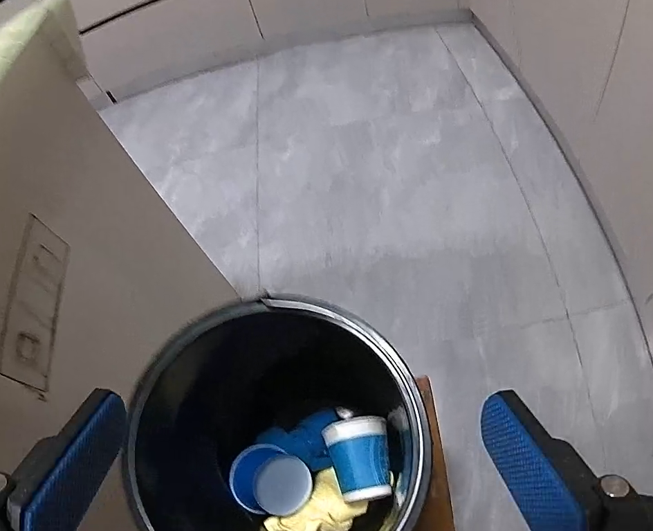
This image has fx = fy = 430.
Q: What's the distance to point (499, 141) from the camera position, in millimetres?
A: Roughly 1209 mm.
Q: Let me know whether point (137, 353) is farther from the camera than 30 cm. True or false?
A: True.
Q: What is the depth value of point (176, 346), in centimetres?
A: Roughly 32.3 cm.
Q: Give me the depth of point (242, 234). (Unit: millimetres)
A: Roughly 1198 mm.
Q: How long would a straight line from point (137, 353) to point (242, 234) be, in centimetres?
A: Roughly 67.5 cm.
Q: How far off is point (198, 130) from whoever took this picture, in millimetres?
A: Roughly 1465 mm.
